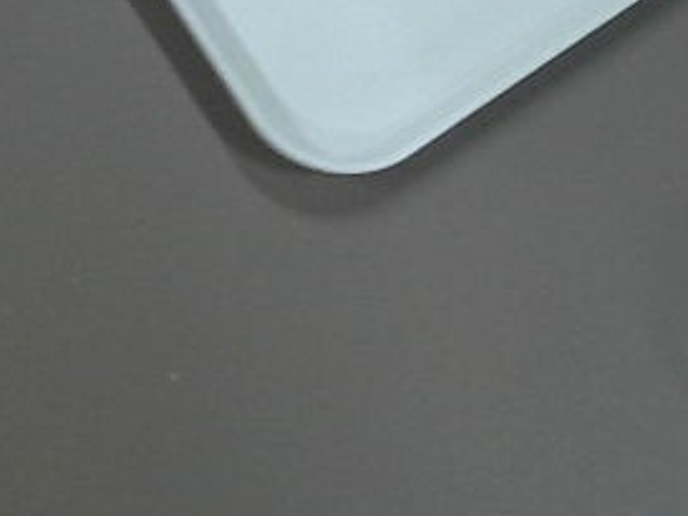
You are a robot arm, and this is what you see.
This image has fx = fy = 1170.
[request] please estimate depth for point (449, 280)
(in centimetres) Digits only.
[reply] 35.9
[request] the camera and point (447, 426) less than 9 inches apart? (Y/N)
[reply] N.
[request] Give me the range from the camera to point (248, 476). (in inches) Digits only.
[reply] 13.0
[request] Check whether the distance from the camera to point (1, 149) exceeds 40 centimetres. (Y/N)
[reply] N.
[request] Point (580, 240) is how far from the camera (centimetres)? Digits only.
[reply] 37.5
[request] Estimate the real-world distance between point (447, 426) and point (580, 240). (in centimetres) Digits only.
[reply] 7.6
